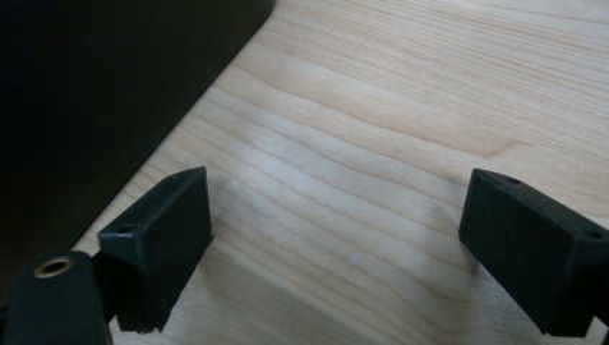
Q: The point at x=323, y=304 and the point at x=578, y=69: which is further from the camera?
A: the point at x=578, y=69
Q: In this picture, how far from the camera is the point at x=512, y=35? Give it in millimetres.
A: around 143 mm
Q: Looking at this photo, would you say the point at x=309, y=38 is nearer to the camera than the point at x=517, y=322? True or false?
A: false
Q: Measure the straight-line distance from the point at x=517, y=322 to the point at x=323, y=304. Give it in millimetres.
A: around 56 mm
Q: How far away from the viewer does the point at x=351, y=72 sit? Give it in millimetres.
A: around 134 mm
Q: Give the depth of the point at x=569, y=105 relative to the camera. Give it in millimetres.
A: around 124 mm
